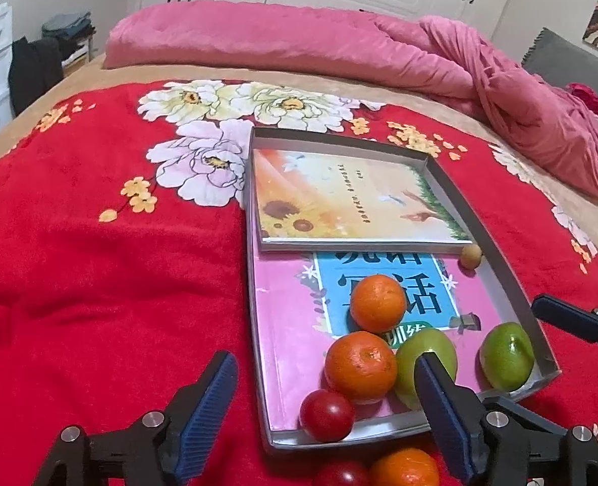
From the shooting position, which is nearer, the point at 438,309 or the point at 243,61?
the point at 438,309

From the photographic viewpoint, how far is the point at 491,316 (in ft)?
0.762

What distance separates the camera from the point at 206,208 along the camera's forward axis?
0.254m

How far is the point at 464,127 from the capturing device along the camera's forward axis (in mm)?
584

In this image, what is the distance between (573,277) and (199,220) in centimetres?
44.6

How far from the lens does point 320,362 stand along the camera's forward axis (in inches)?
7.15

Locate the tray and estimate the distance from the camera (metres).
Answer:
[498, 261], 0.251 metres

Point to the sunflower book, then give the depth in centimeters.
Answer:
(350,202), 28.7 centimeters

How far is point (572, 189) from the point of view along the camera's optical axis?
55.6 centimetres

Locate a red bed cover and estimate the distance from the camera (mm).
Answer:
(83, 293), 185 mm

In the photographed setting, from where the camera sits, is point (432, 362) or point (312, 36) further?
point (312, 36)

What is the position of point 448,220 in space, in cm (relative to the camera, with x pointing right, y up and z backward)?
(15.5, 2.6, -29.7)

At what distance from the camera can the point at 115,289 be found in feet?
0.641

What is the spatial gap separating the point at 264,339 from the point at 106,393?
108mm

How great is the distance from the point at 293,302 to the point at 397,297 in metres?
0.070

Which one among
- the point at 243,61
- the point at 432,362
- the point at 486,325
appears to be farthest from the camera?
the point at 243,61

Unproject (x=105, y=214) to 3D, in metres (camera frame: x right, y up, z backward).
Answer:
(-0.161, 0.027, -0.223)

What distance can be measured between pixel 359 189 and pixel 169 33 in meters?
0.591

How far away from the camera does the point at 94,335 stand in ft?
0.566

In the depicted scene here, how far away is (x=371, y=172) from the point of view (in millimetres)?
336
